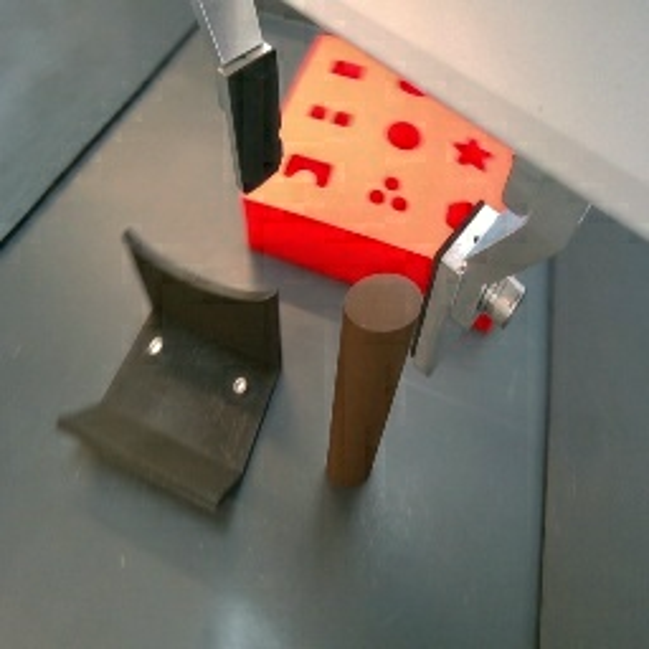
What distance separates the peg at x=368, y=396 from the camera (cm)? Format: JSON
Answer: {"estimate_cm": 19.3}
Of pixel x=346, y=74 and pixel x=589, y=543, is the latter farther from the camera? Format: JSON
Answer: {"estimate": false}
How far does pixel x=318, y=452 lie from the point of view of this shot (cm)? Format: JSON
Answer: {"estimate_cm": 29.5}
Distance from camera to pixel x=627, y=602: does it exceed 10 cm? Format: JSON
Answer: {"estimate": true}
